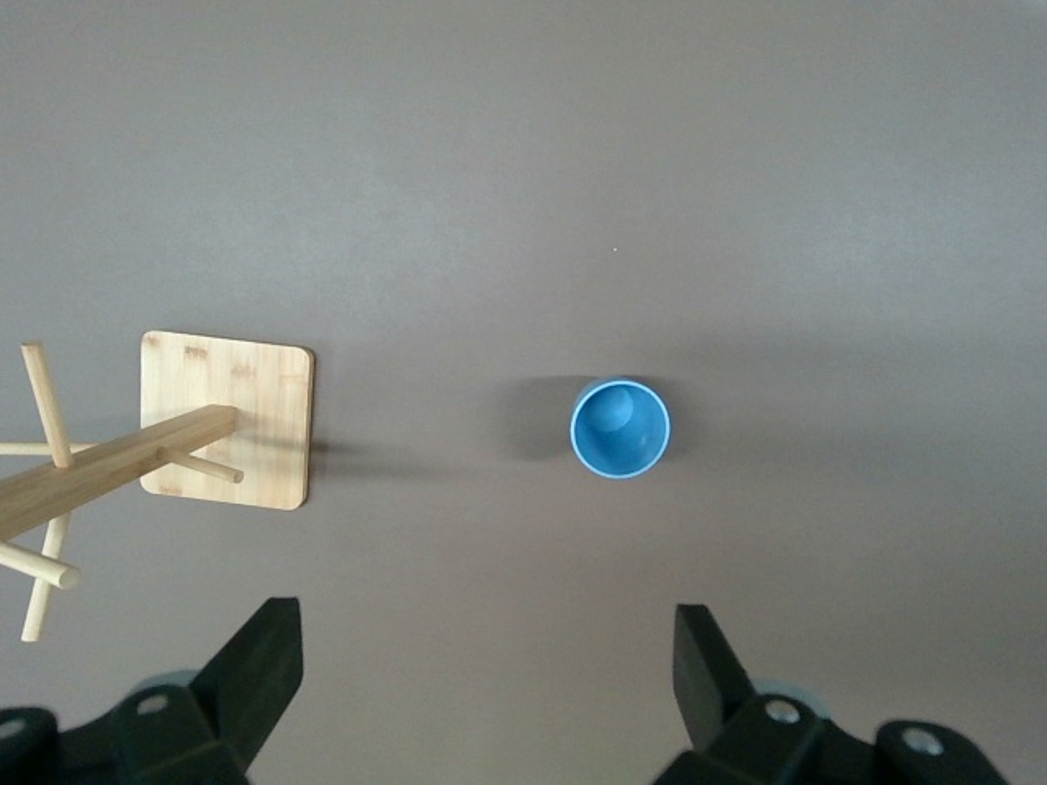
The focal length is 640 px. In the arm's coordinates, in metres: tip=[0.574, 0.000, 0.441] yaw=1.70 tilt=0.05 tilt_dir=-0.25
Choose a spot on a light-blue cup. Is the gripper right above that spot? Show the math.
Light-blue cup: pixel (619, 421)
Spot straight below the gripper: (526, 403)
Error right in the image ≈ 0.088 m
Error up in the image ≈ -0.016 m
Image right, in the arm's axes = (cos(yaw), sin(yaw)) = (cos(1.70), sin(1.70)) = (-0.129, 0.992)
Image up, in the arm's axes = (-sin(yaw), cos(yaw)) = (-0.992, -0.129)
Move = error right × image right + error up × image up = 0.088 × (-0.129, 0.992) + (-0.016) × (-0.992, -0.129) = (0.005, 0.089) m
New position = tip + move = (0.574, 0.000) + (0.005, 0.089) = (0.579, 0.089) m
Length of the move = √(0.005² + 0.089²) = 0.089 m
Lined up (within 0.02 m)? 0.089 ≥ 0.02, so no
